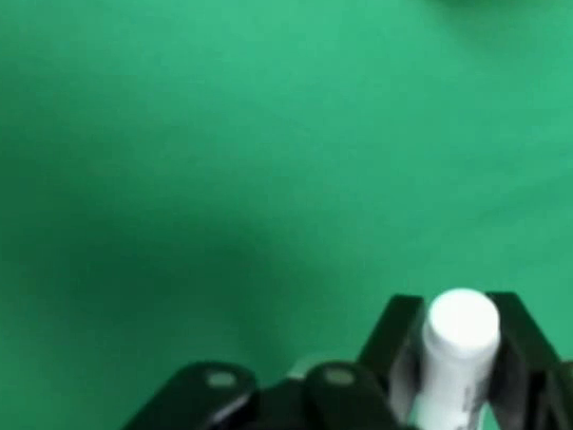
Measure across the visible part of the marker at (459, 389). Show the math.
Physical span ≈ 1.4 cm
Opposite edges: (419, 382), (487, 395)
Apparent span = √((487 − 419)² + (395 − 382)²) = 69 px
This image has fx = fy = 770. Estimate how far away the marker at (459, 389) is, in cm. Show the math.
Depth = focal length × physical span / apparent span = 770 × 1.4 / 69 = 15.6 cm
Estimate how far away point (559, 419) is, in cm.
12.7
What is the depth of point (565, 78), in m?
0.31
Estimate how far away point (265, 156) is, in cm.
27.2
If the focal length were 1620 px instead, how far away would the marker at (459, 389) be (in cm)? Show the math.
Depth = focal length × physical span / apparent span = 1620 × 1.4 / 69 = 32.9 cm
